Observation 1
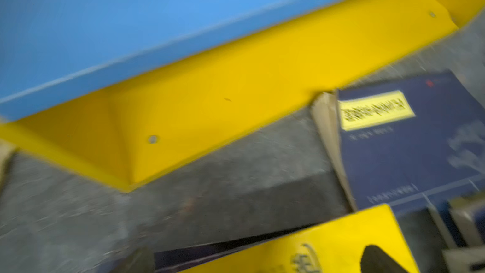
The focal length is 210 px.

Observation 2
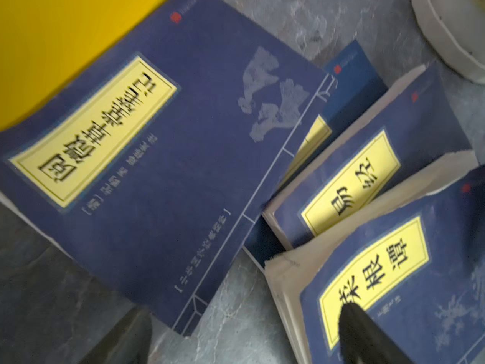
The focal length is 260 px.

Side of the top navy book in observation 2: left.
